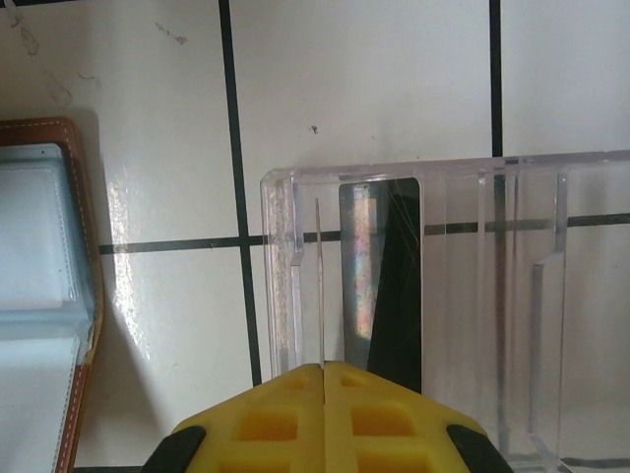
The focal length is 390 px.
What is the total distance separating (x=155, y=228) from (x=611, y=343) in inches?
7.45

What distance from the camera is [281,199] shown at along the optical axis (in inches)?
6.07

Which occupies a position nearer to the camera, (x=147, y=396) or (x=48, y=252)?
(x=48, y=252)

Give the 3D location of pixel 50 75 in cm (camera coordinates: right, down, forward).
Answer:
(-10.6, -6.6, 15.4)

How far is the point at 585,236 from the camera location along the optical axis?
5.85 inches

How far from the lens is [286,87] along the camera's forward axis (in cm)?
14.9

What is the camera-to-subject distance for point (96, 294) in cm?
16.2

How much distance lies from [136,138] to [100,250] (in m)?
0.05

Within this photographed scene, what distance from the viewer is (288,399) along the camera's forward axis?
0.07 m

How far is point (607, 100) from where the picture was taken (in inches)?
5.61

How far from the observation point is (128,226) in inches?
6.29

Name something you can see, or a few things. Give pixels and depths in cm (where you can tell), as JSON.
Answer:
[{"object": "thin credit card", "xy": [321, 286], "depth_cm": 15.6}, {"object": "clear tray", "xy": [444, 167]}]

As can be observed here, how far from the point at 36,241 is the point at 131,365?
0.06m

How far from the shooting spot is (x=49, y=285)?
5.91 inches

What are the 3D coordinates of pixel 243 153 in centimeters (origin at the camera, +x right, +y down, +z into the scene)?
(-2.8, -3.4, 15.3)

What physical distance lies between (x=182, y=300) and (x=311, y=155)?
8.0cm
